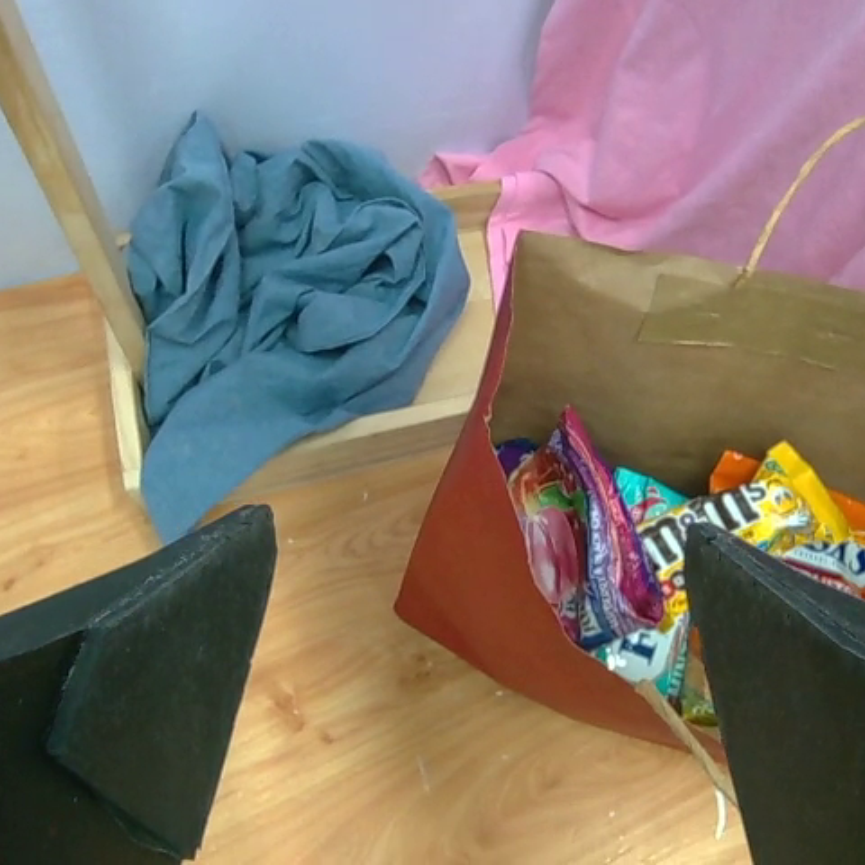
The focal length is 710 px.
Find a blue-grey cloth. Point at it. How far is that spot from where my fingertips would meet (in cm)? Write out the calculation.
Where the fingertips would meet: pixel (476, 526), depth ≈ 14.9 cm
Blue-grey cloth: pixel (298, 274), depth ≈ 52.4 cm
Forward = object depth - fingertip depth = 52.4 - 14.9 = 37.5 cm
Right of the fingertips ≈ -13.5 cm
Down from the fingertips ≈ -14.1 cm
Total distance = √(forward² + right² + down²) = √(37.5² + (-13.5)² + (-14.1)²) = 42.3 cm
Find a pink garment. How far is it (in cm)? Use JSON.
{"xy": [678, 112], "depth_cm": 55.5}
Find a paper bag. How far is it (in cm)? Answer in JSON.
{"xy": [687, 359], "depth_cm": 38.7}
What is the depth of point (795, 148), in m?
0.456
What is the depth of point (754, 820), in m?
0.108
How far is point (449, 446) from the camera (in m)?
0.563
